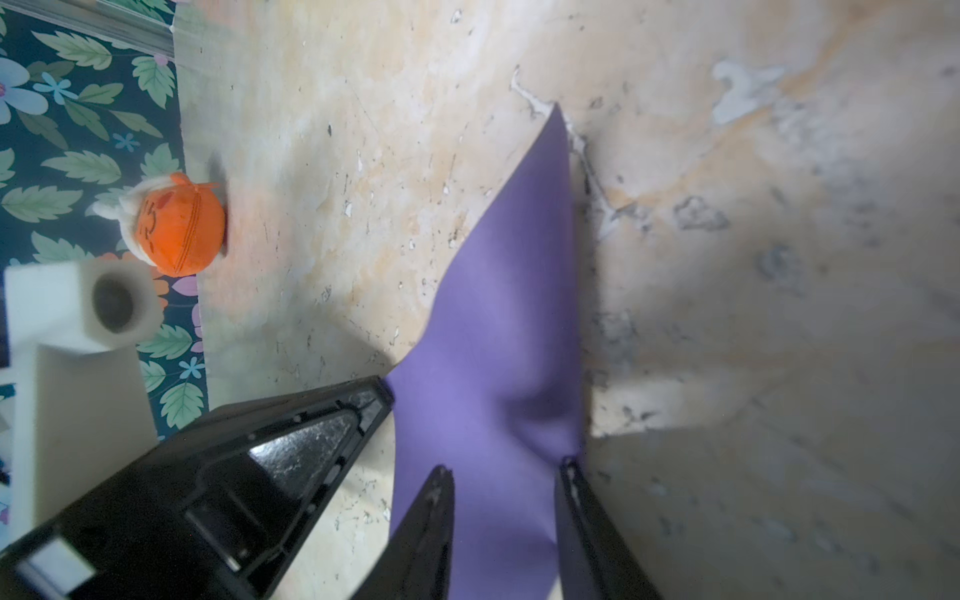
Operator: With the camera turning rightward, would whatever is at the centre of the current view leave the shot later or earlier than the orange plush toy?
Robot: later
Operator: Which way, left or right, would I slide the gripper in a photo edit to move it toward the orange plush toy?
Robot: left
